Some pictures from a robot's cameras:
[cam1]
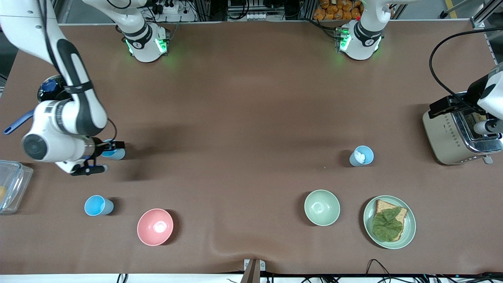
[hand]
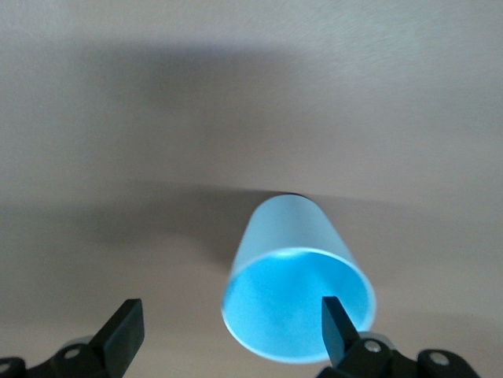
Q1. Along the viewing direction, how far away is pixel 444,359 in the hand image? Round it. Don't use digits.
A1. Four inches.

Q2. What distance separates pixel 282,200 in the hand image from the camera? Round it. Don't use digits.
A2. Eight inches.

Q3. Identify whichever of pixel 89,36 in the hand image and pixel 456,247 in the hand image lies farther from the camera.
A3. Pixel 456,247 in the hand image.

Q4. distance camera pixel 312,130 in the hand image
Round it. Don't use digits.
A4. Eight inches.

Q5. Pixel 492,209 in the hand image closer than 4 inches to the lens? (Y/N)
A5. N.

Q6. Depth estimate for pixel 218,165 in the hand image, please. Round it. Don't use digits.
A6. Eight inches.

